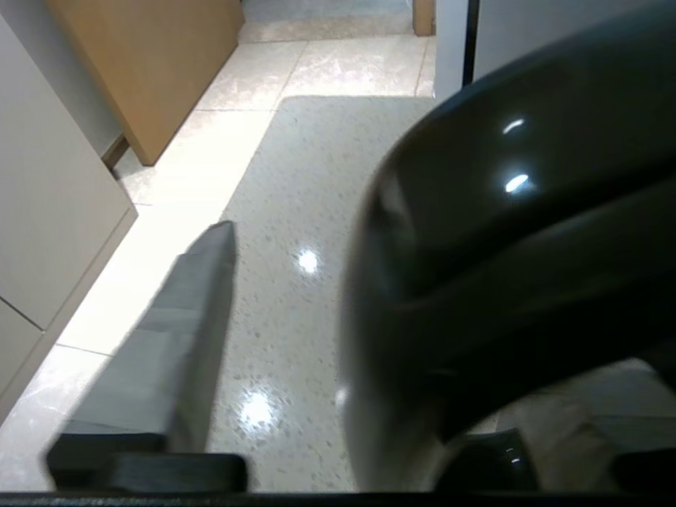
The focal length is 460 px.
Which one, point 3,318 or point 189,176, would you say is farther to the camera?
point 189,176

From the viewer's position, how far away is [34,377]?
134.7cm

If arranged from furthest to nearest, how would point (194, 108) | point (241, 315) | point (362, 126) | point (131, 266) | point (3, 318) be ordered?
point (194, 108) > point (131, 266) > point (3, 318) > point (362, 126) > point (241, 315)

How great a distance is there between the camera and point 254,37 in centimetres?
249.0

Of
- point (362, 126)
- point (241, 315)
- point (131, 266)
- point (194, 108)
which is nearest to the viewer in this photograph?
point (241, 315)

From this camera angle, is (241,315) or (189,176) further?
(189,176)

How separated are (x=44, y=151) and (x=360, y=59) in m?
1.563

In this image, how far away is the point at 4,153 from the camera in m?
1.042

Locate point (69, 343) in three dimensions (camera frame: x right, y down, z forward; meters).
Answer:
(-0.884, 0.295, 1.432)

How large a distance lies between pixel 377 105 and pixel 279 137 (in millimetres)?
97

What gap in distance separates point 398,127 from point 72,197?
1.201 metres

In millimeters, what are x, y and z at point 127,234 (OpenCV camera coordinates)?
(-776, -71, 1624)

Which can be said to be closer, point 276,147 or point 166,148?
point 276,147

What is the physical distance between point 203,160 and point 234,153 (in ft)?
0.454

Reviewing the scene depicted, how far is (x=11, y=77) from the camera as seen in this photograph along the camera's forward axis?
1009mm

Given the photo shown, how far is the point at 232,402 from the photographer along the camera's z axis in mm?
280

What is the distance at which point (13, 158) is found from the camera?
1.069 m

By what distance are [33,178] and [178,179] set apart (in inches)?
30.26

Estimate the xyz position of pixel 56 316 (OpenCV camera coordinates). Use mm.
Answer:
(-868, 194, 1342)

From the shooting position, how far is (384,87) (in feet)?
6.793

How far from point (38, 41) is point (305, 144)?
4.581ft

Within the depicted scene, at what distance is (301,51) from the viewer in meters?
2.366

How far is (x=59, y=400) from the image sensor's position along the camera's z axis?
129.4 cm
